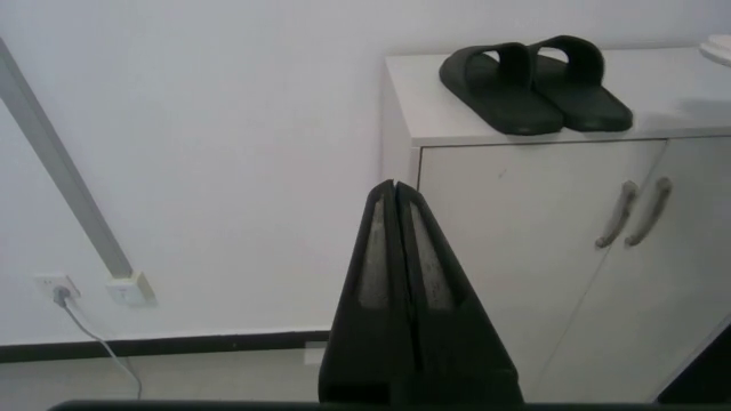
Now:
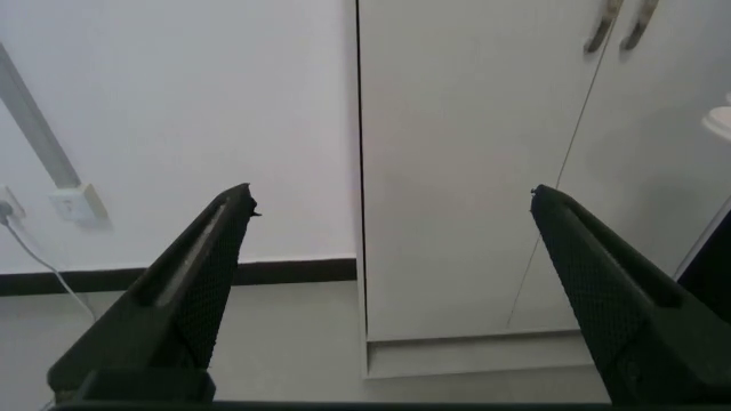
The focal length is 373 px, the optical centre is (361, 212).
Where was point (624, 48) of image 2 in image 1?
[629, 244]
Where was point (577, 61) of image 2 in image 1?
[588, 253]
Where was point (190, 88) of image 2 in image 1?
[239, 201]
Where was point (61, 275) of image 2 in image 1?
[106, 343]
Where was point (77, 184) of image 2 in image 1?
[130, 274]
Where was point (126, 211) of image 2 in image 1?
[172, 294]
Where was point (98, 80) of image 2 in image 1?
[158, 196]
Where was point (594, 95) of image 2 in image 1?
[602, 271]
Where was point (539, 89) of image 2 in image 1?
[558, 269]
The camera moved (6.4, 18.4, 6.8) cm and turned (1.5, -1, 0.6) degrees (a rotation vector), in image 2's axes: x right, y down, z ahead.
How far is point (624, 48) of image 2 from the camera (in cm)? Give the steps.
Same point in image 1: (629, 244)
Lens distortion: small
Without the rotation = (629, 244) rotated by (-1.5, 1, -0.6) degrees = (640, 251)
Parallax in y = 251 − 48 = 203 px
Pixels from centre = 251 − 212 = 39 px
Depth = (focal length × move down − pixels from centre × move ahead) / parallax = (373 × 18.4 − 39 × 6.8) / 203 = (6863.2 − 265.2) / 203 = 6598 / 203 = 32.5 cm
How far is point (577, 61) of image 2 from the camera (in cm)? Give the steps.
Same point in image 1: (588, 253)
Lens distortion: small
Without the rotation = (588, 253) rotated by (-1.5, 1, -0.6) degrees = (598, 261)
Parallax in y = 261 − 61 = 200 px
Pixels from centre = 261 − 212 = 49 px
Depth = (focal length × move down − pixels from centre × move ahead) / parallax = (373 × 18.4 − 49 × 6.8) / 200 = (6863.2 − 333.2) / 200 = 6530 / 200 = 32.6 cm
